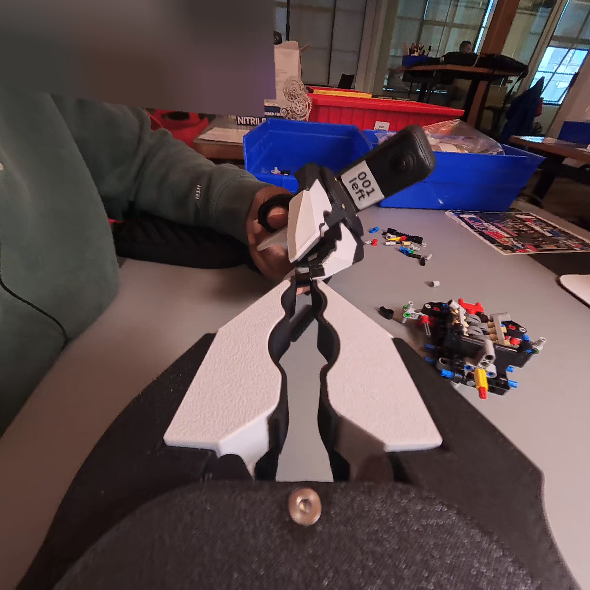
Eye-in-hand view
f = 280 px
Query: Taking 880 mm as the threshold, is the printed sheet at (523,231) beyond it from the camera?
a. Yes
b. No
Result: b
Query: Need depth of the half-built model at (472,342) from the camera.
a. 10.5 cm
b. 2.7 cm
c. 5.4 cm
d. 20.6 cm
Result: d
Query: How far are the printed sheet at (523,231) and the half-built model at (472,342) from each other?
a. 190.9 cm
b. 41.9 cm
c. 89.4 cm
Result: b
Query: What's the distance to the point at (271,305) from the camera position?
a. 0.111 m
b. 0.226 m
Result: a
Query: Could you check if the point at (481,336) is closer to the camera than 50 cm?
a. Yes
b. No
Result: a
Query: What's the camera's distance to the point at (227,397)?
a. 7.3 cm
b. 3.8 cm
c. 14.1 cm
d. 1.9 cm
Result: a
